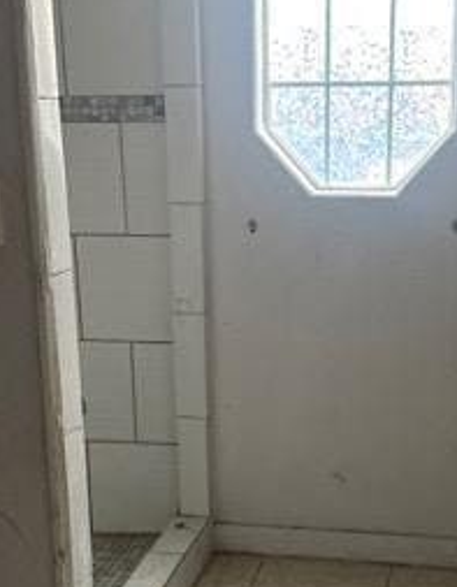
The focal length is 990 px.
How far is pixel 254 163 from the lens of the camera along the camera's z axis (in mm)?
2502

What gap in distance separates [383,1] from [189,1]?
0.47 m

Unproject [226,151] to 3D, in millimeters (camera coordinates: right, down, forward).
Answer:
(-3, -353, 2520)

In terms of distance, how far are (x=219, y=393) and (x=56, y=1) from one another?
1074 mm

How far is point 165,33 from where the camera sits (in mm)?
2491

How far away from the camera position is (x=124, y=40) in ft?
8.34

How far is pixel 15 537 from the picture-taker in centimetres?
178

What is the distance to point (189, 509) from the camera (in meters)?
2.70

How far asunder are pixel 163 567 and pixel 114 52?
1.29 meters

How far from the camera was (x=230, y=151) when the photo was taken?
8.26ft

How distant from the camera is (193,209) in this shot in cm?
254

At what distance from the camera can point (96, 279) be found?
8.75 feet

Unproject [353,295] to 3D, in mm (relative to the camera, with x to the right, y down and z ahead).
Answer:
(319, 7, 2494)

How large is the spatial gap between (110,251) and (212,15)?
2.14 feet

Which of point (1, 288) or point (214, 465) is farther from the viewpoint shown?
point (214, 465)

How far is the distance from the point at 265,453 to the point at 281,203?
67 centimetres

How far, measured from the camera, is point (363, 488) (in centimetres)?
258

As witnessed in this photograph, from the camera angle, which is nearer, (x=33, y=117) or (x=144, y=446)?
(x=33, y=117)

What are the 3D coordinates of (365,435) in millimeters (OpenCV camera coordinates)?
(360, 372, 2555)

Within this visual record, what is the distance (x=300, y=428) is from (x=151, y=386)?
1.37ft

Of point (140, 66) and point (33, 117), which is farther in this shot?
point (140, 66)
